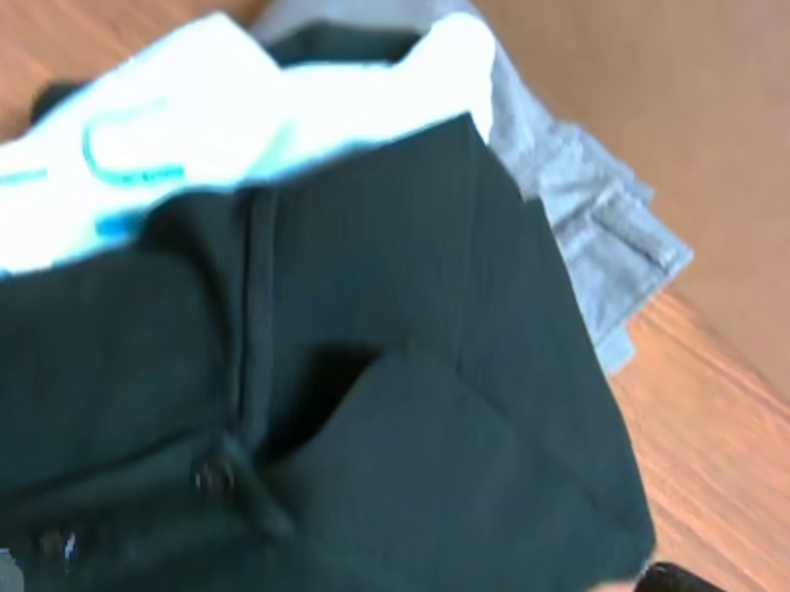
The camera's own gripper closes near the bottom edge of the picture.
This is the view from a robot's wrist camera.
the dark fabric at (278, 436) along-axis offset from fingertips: 7.9 cm.
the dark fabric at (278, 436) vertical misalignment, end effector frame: 2.5 cm down.
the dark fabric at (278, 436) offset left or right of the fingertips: 1.4 cm to the left.
